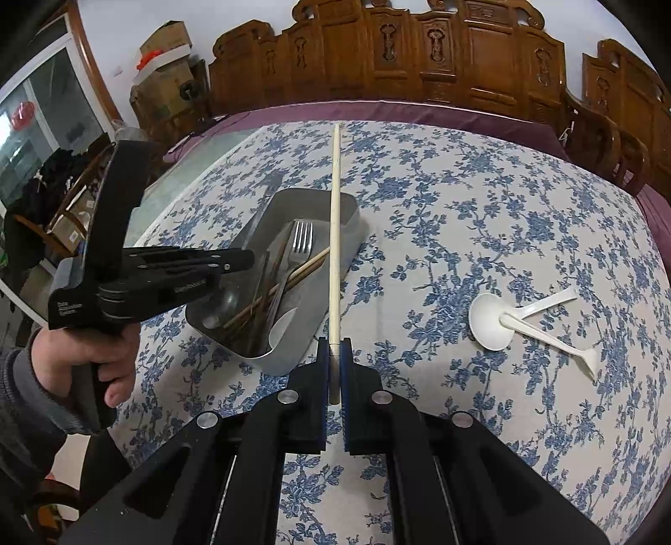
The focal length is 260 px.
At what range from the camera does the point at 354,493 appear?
0.159 m

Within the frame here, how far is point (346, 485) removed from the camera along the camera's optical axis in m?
0.164

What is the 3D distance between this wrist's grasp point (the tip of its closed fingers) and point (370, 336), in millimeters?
117

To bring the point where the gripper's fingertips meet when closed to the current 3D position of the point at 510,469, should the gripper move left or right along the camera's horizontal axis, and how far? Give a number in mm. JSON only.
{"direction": "right", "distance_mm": 45}

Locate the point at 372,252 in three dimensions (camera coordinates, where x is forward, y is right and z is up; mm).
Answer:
(300, 45, 36)

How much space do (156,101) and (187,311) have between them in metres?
1.921

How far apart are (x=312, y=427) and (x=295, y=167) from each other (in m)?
0.477

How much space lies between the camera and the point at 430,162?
39.2cm

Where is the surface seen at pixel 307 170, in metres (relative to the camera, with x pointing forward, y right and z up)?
(0.443, -0.049, 0.207)

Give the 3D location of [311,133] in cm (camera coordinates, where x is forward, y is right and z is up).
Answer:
(55.5, -5.5, 36.5)

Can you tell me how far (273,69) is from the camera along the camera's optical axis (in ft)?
3.575

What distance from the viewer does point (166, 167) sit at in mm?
1271

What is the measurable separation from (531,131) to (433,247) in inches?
36.12

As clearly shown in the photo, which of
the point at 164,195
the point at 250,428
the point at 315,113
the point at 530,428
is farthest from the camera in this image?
the point at 315,113

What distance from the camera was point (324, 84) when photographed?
1.051m

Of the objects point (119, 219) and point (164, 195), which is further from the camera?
point (164, 195)

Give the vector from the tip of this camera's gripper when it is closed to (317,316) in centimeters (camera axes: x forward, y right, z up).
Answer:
(11.7, -1.7, 0.4)

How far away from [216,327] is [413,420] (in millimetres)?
250

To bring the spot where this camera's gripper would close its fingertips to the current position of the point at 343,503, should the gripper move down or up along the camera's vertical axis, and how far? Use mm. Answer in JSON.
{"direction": "down", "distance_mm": 145}

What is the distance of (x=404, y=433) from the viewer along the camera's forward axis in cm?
6.3

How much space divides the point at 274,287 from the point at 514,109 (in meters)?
1.188

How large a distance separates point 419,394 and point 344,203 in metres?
0.220

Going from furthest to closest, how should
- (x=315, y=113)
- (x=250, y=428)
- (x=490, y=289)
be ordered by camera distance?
1. (x=315, y=113)
2. (x=490, y=289)
3. (x=250, y=428)

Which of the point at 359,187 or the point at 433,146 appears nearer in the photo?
the point at 359,187

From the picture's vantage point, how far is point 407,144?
1.450 feet

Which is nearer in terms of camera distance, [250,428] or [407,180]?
[250,428]

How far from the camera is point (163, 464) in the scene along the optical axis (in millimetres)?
45
